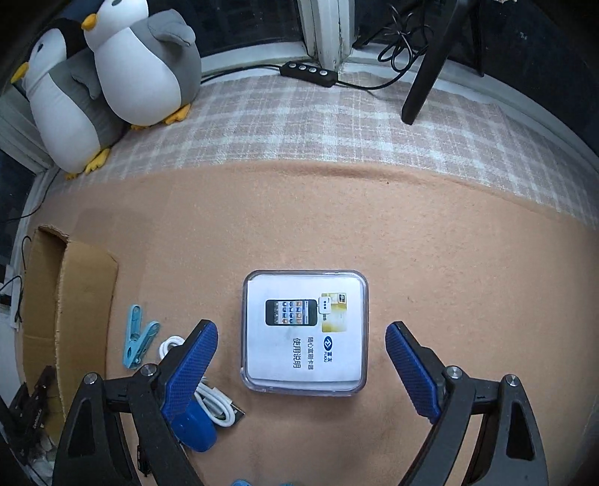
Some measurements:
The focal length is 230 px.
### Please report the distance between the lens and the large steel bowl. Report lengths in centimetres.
Not in view

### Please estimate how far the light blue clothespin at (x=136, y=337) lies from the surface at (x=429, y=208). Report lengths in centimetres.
25.2

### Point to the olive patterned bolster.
Not found

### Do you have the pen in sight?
No

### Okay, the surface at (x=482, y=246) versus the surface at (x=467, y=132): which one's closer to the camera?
surface at (x=482, y=246)

